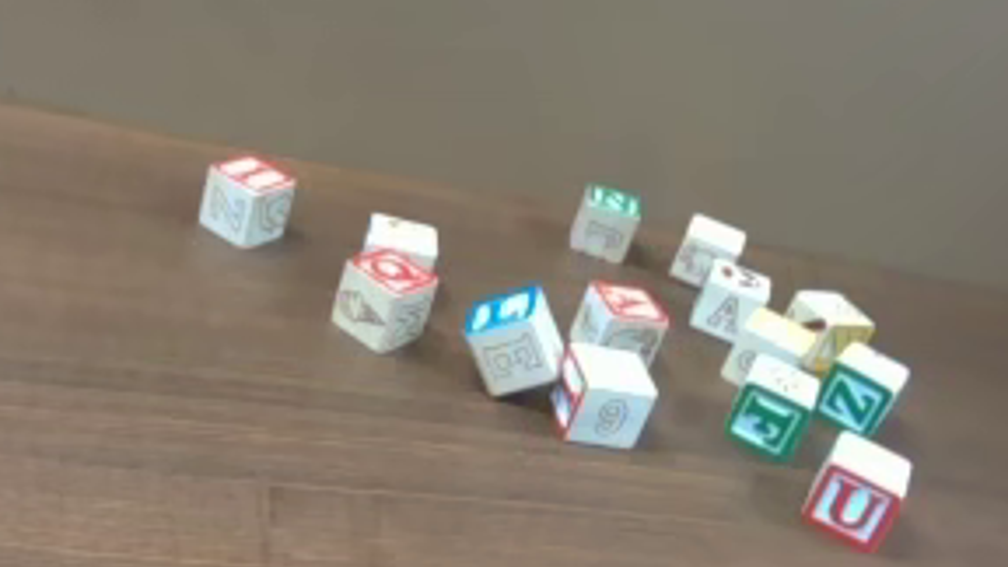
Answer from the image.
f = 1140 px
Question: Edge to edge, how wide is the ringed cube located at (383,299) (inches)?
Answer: 1.4 in

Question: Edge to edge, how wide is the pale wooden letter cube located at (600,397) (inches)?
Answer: 1.6 in

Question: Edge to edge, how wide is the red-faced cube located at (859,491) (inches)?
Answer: 1.3 in

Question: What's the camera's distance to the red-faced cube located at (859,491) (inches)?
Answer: 17.4 in

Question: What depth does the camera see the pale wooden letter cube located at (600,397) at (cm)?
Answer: 44.5 cm

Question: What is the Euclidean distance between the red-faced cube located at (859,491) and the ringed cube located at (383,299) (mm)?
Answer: 203 mm

